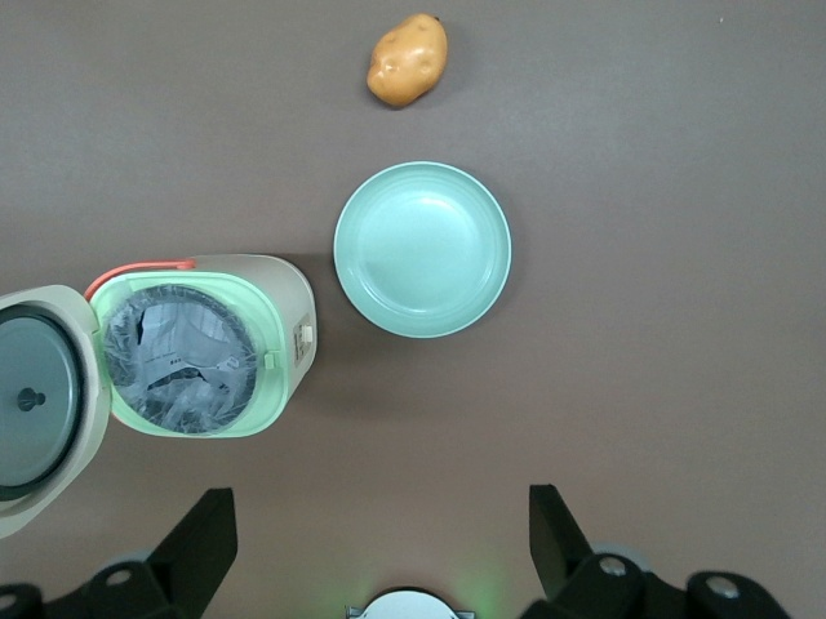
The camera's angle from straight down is 14 degrees.
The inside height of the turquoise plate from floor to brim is 1.4 cm.
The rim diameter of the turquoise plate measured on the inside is 18.4 cm.
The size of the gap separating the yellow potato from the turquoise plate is 5.7 cm.
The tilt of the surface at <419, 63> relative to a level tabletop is 18 degrees.
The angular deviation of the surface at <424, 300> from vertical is 86 degrees.
